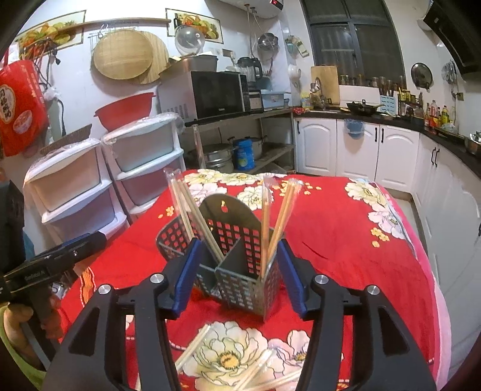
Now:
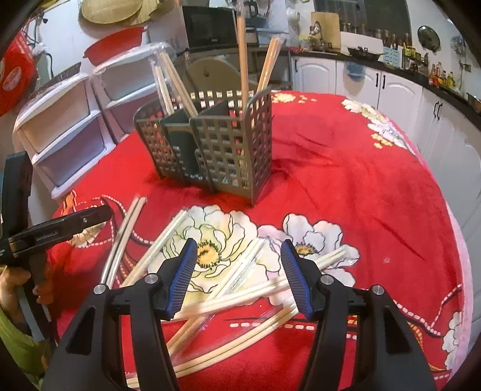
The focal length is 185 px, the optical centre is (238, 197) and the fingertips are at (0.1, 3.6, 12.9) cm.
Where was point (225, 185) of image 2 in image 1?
[242, 306]
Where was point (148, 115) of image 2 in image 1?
[168, 236]
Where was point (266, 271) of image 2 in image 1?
[274, 372]
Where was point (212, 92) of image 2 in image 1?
[230, 225]
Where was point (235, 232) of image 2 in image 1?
[251, 344]
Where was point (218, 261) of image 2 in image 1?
[238, 365]
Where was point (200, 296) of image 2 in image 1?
[226, 388]
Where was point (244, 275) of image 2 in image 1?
[258, 375]
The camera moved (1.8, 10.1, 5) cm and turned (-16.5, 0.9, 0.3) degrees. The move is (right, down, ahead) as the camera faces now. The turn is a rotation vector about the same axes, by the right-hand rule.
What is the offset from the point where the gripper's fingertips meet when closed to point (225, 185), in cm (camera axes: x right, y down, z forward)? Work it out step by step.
Same point in image 1: (242, 306)
Lens distortion: too large to triangulate
Estimated depth ≈ 22.3 cm
Right of the camera = (x − centre x) × depth ÷ focal length = (225 − 238) × 22.3 ÷ 185 = -1.6 cm
Down from the camera = (y − centre y) × depth ÷ focal length = (185 − 197) × 22.3 ÷ 185 = -1.4 cm
From the fingertips = (right, down, depth) − fingertips = (-1.6, -1.4, 22.3) − (0.1, 3.6, 12.9) = (-1.7, -5.0, 9.4) cm
Between the fingers? no
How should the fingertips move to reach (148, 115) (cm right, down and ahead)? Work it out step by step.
Same point in image 1: (168, 236)
Lens distortion: too large to triangulate
Estimated depth ≈ 22.8 cm
Right of the camera ≈ -13.2 cm
Down from the camera ≈ -12.1 cm
From the fingertips = (right, down, depth) − fingertips = (-13.2, -12.1, 22.8) − (0.1, 3.6, 12.9) = (-13.3, -15.7, 9.9) cm
Between the fingers? no
